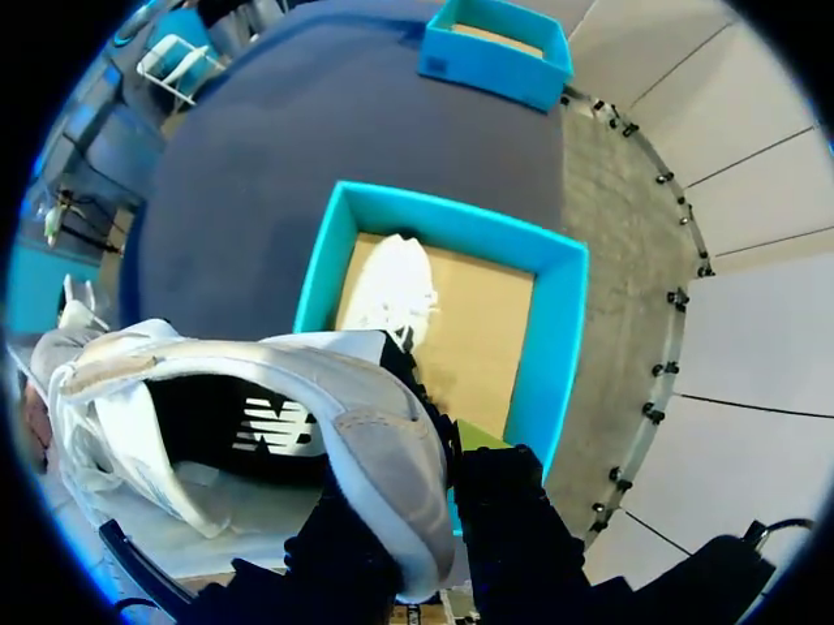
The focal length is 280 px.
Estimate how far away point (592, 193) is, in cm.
135.6
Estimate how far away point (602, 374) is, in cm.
130.8
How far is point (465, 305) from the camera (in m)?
0.403
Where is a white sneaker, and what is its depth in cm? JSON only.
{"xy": [395, 298], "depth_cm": 30.3}
